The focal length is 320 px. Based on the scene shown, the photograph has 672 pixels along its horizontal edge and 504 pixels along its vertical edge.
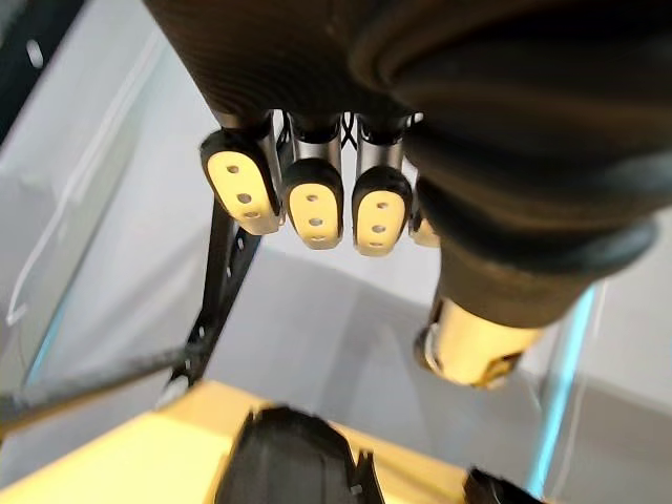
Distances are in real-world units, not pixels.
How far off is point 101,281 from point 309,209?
0.957 metres

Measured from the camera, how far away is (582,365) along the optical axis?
91.2cm

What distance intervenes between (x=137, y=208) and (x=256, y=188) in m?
0.957

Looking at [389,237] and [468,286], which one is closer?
[468,286]

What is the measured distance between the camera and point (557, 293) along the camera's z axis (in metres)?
0.075

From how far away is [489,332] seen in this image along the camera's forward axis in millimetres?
103

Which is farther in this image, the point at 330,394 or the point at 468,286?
the point at 330,394

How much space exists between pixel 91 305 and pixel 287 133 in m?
0.968

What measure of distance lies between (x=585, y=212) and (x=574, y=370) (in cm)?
111.4

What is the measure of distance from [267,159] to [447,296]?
0.072 meters

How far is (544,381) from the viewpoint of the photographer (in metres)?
0.921

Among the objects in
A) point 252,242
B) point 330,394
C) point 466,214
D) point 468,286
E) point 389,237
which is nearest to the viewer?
point 466,214

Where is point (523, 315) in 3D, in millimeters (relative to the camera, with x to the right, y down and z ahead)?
(50, 16, 89)

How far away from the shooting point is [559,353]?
922 mm

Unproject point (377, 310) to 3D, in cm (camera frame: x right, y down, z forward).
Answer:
(9.3, 14.2, 89.1)

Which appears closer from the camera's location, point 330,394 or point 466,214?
point 466,214

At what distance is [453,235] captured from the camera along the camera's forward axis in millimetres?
74

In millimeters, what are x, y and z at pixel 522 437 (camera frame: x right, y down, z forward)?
(491, 491, 874)

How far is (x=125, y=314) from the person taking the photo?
0.821 meters

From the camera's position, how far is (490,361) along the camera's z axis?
0.117m

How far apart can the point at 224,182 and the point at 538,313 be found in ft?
0.318

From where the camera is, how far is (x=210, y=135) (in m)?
0.082

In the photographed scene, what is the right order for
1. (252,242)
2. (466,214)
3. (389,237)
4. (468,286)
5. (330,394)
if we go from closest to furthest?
(466,214)
(468,286)
(389,237)
(252,242)
(330,394)
